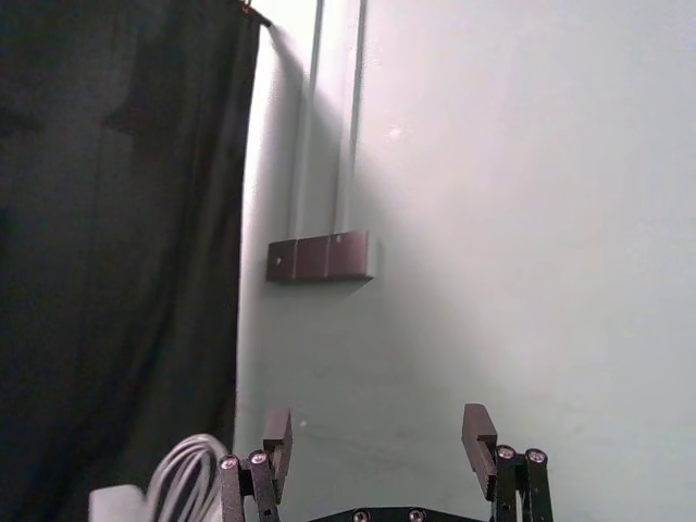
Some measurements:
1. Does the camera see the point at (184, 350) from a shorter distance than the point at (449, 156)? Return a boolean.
false
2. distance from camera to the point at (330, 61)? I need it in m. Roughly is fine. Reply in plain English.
1.00 metres.
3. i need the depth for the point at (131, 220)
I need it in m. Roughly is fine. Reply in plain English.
Around 0.86 metres.
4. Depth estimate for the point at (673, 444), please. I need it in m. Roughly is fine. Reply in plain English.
Somewhere near 0.53 metres.
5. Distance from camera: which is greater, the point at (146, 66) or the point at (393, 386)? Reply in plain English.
The farther one is the point at (146, 66).
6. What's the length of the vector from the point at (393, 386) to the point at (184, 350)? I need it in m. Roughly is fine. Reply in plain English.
Best guess: 0.45 metres.
